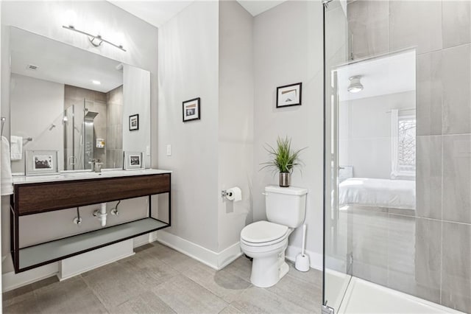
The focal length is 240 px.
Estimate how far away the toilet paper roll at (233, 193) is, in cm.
229.7
